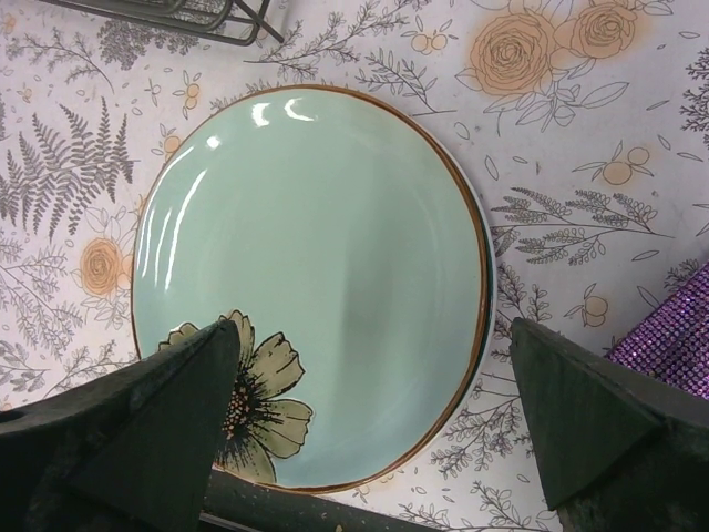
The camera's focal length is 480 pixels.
Q: what depth is the point at [573, 91] at
A: 8.6 in.
Q: What's the depth to the point at [526, 63]?
A: The depth is 8.9 in.
Q: What distance separates the point at [53, 121] from the camera?
A: About 14.3 in.
Q: Depth estimate for the point at [635, 366], please.
A: I'd say 6.7 in.
Q: What's the depth of the point at [655, 95] in this frame?
A: It's about 8.0 in away.
